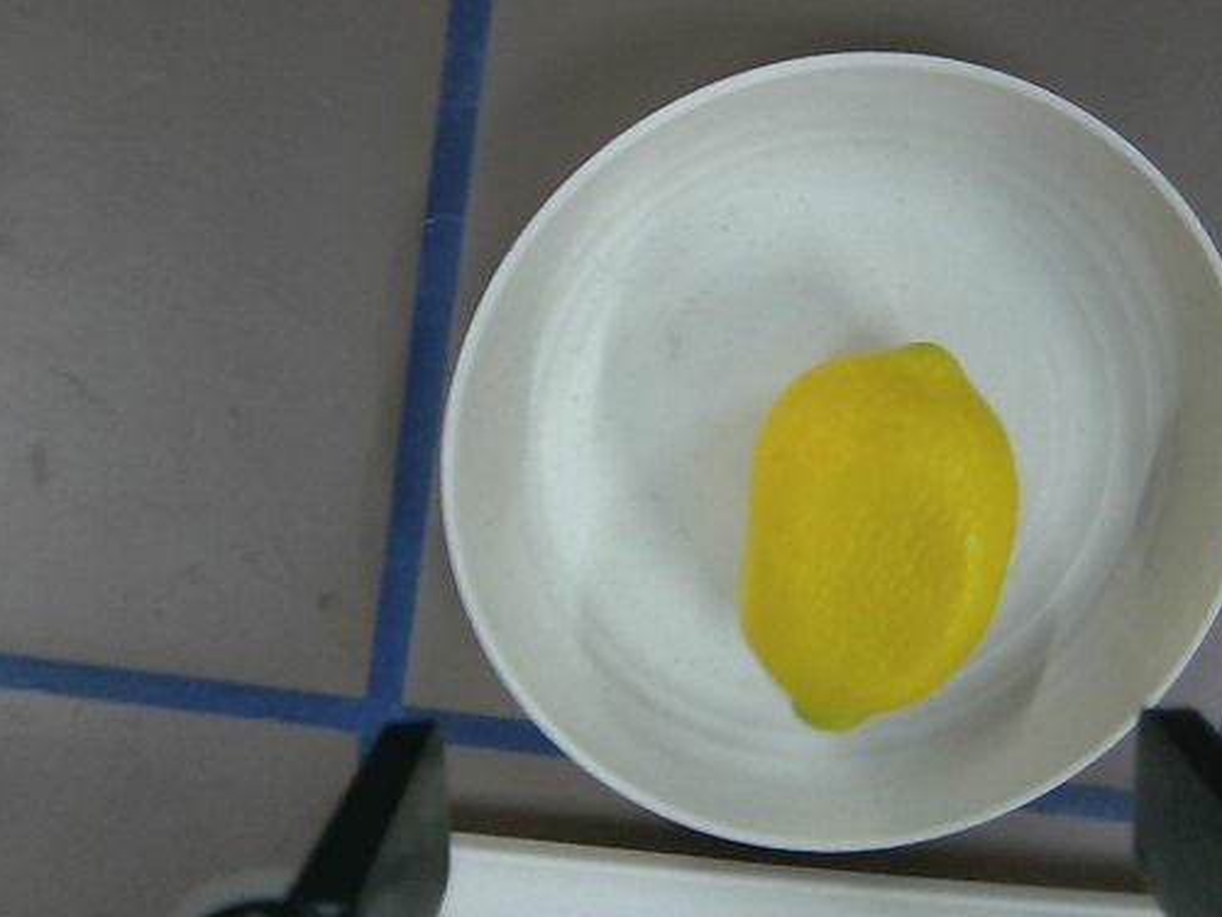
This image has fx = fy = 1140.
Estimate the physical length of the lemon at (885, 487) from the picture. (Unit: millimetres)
82 mm
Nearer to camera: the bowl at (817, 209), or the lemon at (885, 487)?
the lemon
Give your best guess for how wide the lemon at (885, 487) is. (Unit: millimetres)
55 mm
